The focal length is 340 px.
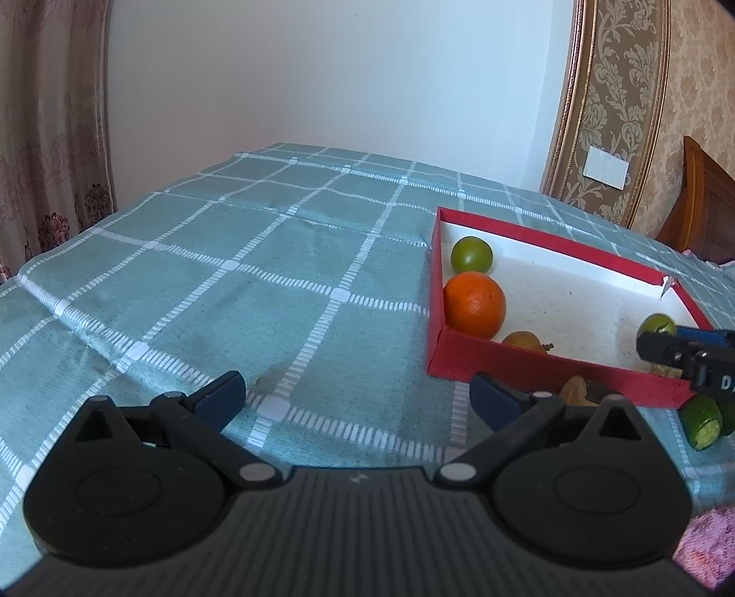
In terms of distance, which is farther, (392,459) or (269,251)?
(269,251)

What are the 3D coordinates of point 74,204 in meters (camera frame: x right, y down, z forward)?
(-0.757, -0.232, 0.659)

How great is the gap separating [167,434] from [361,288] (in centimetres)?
18.2

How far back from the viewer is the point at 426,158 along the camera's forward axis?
818mm

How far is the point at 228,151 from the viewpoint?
78.4 cm

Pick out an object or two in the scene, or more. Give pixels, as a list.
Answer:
- wooden chair (703, 211)

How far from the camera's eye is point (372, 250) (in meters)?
0.295

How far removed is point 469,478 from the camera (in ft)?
0.191

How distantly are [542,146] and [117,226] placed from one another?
0.911m

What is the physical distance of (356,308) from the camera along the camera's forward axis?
227mm

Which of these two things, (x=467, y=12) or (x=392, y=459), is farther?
(x=467, y=12)

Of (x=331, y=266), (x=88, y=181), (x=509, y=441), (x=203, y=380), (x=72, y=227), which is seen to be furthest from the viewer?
(x=88, y=181)

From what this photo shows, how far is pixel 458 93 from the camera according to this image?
72.4 cm

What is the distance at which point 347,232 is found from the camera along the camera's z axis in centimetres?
31.9

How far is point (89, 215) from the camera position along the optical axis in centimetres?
77.9

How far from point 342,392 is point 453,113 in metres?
0.805

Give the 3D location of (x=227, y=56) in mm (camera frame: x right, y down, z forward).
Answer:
(-321, -573, 649)

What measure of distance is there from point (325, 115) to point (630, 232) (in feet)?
2.438
